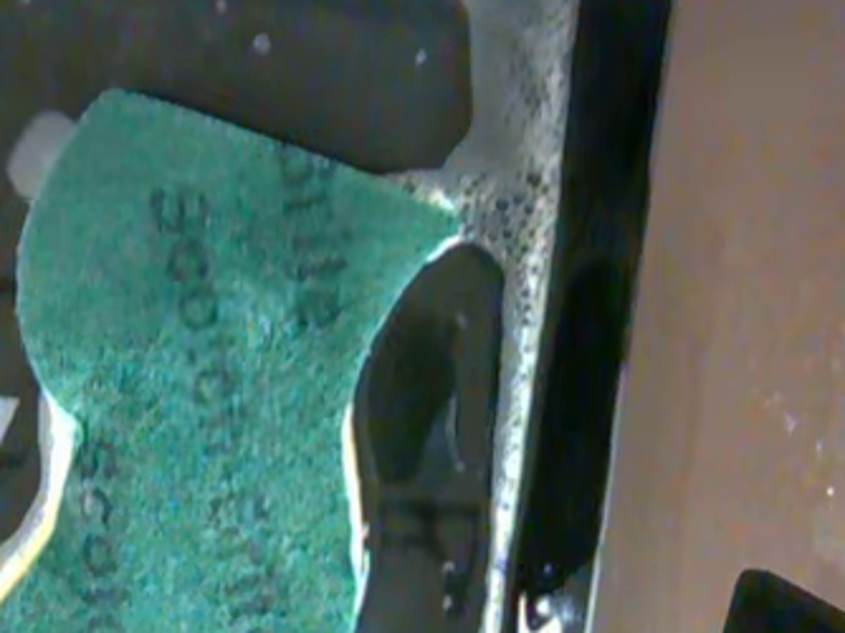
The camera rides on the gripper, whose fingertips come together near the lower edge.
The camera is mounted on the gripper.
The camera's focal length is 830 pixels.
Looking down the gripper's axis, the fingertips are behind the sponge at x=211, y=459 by 5.5 centimeters.
